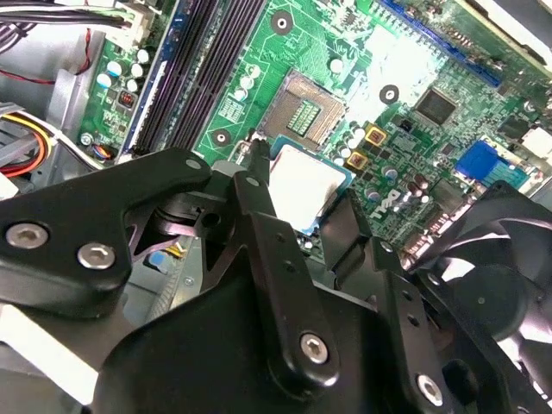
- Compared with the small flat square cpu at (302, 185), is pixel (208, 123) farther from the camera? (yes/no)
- Yes.
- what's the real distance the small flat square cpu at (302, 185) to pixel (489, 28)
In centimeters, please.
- Approx. 9.0 centimeters.
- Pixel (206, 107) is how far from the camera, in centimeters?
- Approx. 20.4 centimeters.
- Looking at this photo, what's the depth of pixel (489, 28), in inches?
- Approx. 4.8 inches.
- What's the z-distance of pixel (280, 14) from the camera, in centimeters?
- Approx. 18.2 centimeters.
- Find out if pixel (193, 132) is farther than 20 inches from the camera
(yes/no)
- No.
